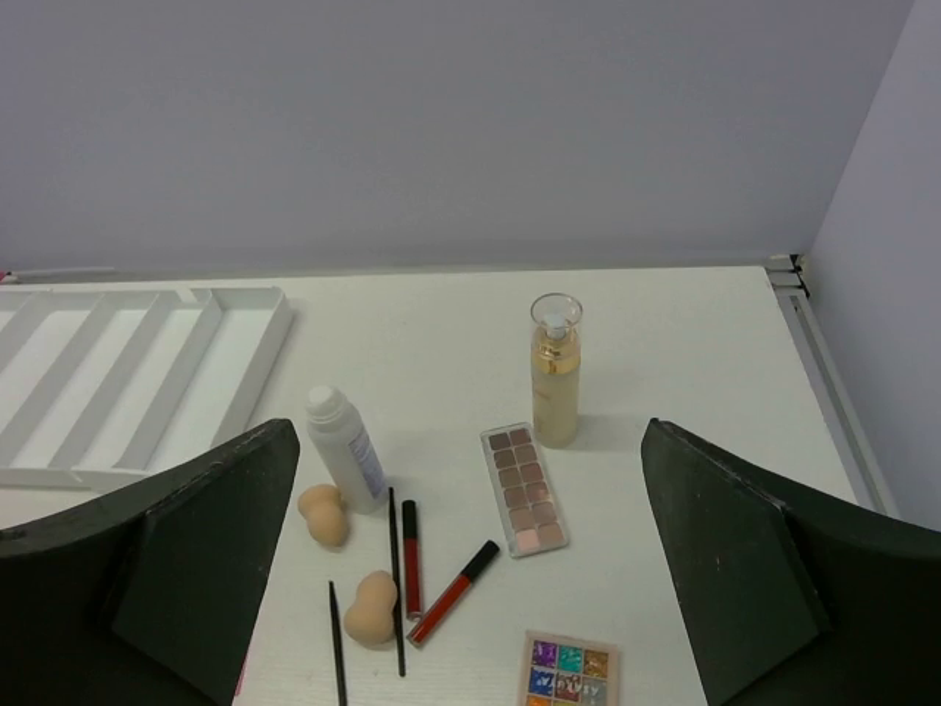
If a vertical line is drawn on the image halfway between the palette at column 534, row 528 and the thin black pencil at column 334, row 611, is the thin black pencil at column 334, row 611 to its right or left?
left
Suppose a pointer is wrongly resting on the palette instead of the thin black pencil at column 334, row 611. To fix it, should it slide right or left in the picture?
left
